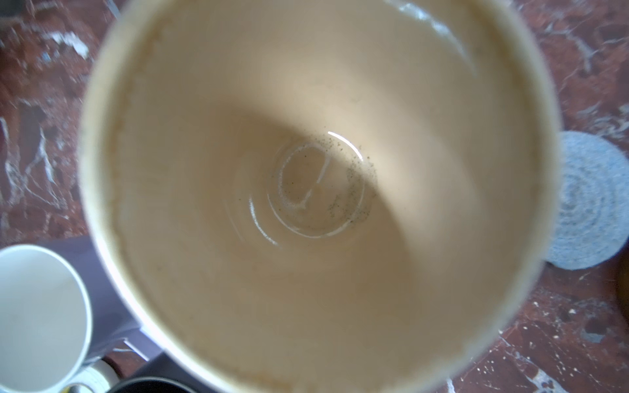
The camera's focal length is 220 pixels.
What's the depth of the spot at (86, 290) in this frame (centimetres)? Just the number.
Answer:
13.3
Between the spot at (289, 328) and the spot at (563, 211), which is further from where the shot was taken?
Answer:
spot at (563, 211)
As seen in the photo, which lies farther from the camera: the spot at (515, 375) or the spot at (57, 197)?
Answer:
spot at (57, 197)
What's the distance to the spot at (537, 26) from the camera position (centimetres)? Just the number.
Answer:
19.8
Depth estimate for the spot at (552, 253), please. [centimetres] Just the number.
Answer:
19.0
